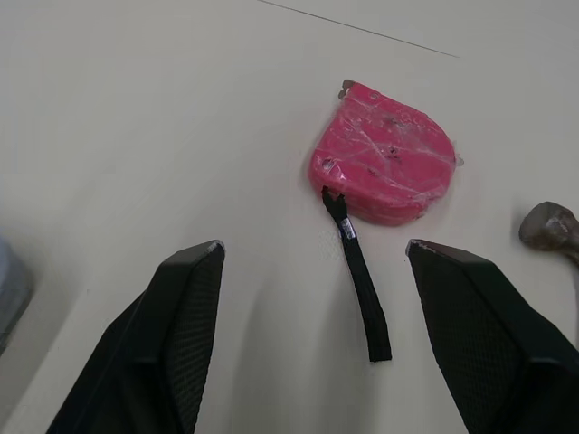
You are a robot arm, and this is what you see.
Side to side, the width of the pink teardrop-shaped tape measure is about 57 mm.
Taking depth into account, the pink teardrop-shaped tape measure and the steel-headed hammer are 73 mm apart.
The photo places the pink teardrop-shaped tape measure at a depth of 145 mm.
